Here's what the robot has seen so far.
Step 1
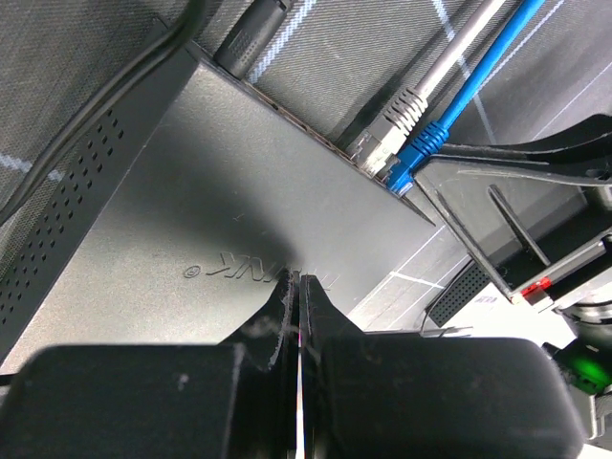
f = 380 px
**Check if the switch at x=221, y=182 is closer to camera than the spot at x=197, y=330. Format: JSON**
{"answer": true}

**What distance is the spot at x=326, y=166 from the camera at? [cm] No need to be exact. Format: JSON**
{"answer_cm": 11}

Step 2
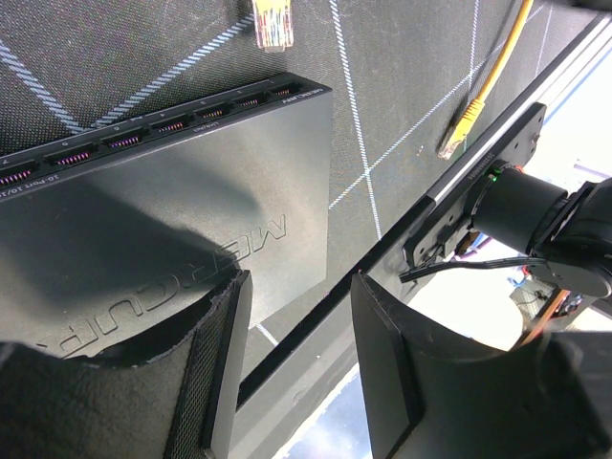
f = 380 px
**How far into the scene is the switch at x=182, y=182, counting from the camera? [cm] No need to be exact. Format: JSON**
{"answer_cm": 11}

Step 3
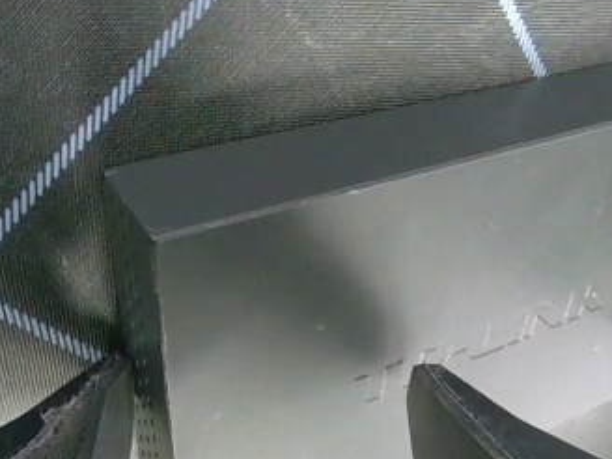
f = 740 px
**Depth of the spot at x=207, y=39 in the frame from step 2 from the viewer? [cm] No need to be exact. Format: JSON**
{"answer_cm": 12}

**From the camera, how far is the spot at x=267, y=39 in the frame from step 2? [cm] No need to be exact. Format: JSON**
{"answer_cm": 12}

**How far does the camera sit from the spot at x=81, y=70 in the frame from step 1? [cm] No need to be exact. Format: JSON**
{"answer_cm": 8}

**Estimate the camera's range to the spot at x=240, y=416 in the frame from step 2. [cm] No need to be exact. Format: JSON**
{"answer_cm": 26}

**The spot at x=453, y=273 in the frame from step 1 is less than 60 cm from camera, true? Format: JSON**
{"answer": true}

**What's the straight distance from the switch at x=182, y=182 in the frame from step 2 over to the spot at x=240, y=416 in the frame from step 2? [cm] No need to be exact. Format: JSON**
{"answer_cm": 20}

